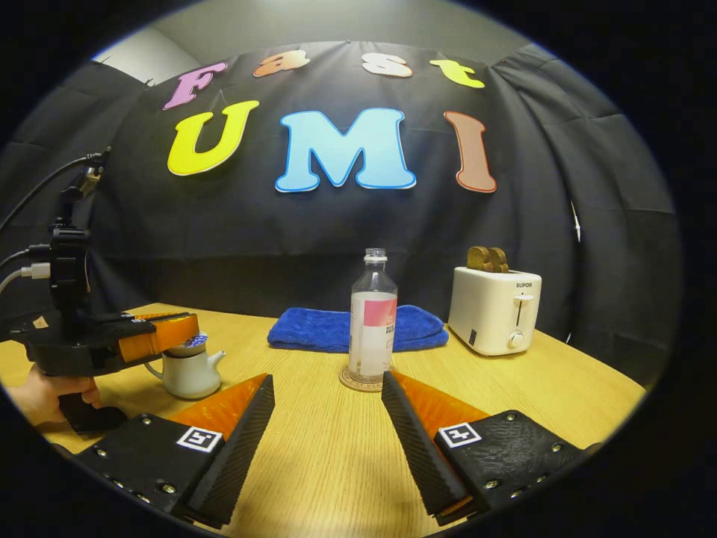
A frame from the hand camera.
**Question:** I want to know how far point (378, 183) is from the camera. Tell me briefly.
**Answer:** The camera is 55.0 centimeters from point (378, 183).

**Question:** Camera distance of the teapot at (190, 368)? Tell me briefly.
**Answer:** Close to 18.9 centimeters.

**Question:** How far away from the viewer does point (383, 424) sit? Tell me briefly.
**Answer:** The camera is 20.1 centimeters from point (383, 424).

